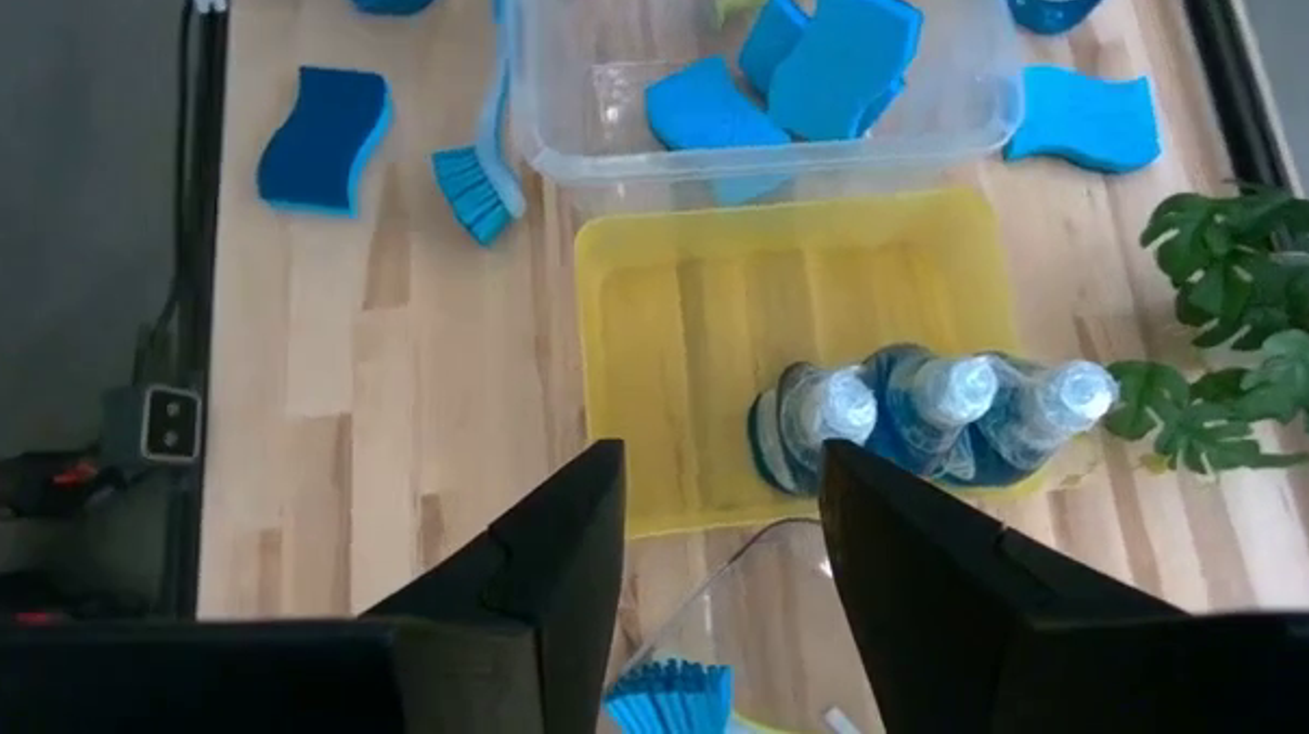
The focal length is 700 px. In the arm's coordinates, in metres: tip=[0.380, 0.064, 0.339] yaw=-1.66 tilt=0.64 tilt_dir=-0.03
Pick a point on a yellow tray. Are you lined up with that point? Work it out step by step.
Yellow tray: pixel (633, 367)
Spot straight below the gripper: (708, 521)
Gap right in the picture ≈ -0.048 m
Gap up in the picture ≈ 0.100 m
Picture right, in the arm's axes = (cos(yaw), sin(yaw)) = (cos(-1.66), sin(-1.66)) = (-0.089, -0.996)
Picture up, in the arm's axes = (-sin(yaw), cos(yaw)) = (0.996, -0.089)
Move = gap right × picture right + gap up × picture up = -0.048 × (-0.089, -0.996) + 0.100 × (0.996, -0.089) = (0.104, 0.039) m
New position = tip + move = (0.380, 0.064) + (0.104, 0.039) = (0.484, 0.103) m
Length of the move = √(0.104² + 0.039²) = 0.111 m
Lined up (within 0.02 m)? 0.111 ≥ 0.02, so no
